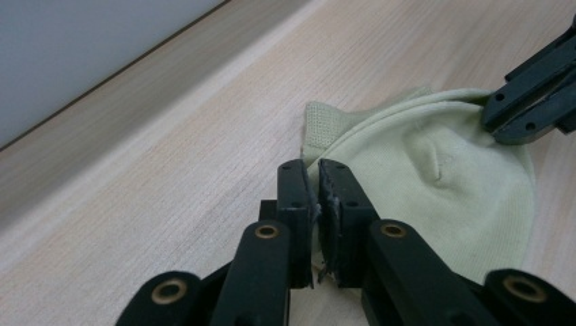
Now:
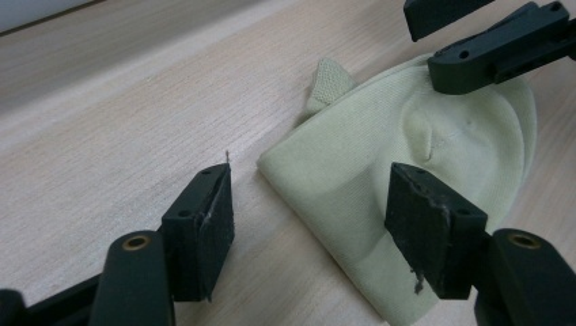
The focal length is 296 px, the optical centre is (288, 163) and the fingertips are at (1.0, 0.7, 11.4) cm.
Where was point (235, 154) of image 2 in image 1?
[242, 208]
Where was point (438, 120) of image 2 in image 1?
[440, 136]
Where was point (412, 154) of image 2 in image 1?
[420, 176]
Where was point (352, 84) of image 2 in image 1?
[348, 124]
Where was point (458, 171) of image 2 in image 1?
[472, 185]
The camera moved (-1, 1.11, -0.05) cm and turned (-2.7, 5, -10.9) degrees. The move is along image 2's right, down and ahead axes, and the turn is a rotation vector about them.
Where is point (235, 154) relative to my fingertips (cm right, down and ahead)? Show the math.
Match in image 1: (242, 208)
Lens distortion: small
Corrected for the turn = (242, 208) rotated by (2.7, -5, 10.9) degrees = (209, 183)
Parallax in y = 183 - 154 = 29 px
Pixels from centre = 183 - 163 = 20 px
Depth = (focal length * move down - pixels from centre * move ahead) / parallax = (296 * 1.11 - 20 * (-0.05)) / 29 = (328.56 - (-1)) / 29 = 329.56 / 29 = 11.4 cm
Right of the camera = (x - centre x) * depth / focal length = (235 - 288) * 11.4 / 296 = -2.0 cm
Down from the camera = (y - centre y) * depth / focal length = (154 - 163) * 11.4 / 296 = -0.3 cm
From the fingertips = (right, down, depth) - fingertips = (-2.0, -0.3, 11.4) - (1.0, 0.7, 11.4) = (-3.0, -1.0, 0.0) cm
If I closed now, would that point be between the fingertips? maybe
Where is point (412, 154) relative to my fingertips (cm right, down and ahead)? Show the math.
Match in image 1: (420, 176)
Lens distortion: small
Corrected for the turn = (420, 176) rotated by (2.7, -5, 10.9) degrees = (387, 183)
Parallax in y = 183 - 154 = 29 px
Pixels from centre = 183 - 163 = 20 px
Depth = (focal length * move down - pixels from centre * move ahead) / parallax = (296 * 1.11 - 20 * (-0.05)) / 29 = (328.56 - (-1)) / 29 = 329.56 / 29 = 11.4 cm
Right of the camera = (x - centre x) * depth / focal length = (412 - 288) * 11.4 / 296 = 4.8 cm
Down from the camera = (y - centre y) * depth / focal length = (154 - 163) * 11.4 / 296 = -0.3 cm
From the fingertips = (right, down, depth) - fingertips = (4.8, -0.3, 11.4) - (1.0, 0.7, 11.4) = (3.8, -1.0, 0.0) cm
If I closed now, would that point be between the fingertips? maybe
